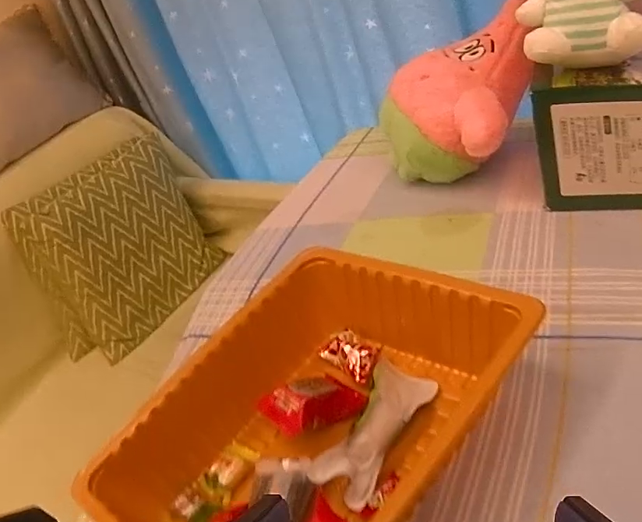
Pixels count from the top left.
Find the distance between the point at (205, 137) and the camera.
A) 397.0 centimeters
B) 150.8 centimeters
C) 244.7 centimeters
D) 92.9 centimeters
B)
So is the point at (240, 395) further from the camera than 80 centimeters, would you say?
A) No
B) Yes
A)
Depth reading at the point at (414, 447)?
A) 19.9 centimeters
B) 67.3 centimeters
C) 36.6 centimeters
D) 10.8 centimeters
C)
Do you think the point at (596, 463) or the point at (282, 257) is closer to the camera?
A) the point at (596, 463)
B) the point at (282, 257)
A)
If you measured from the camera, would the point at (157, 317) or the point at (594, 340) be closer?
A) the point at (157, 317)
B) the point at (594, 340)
B)
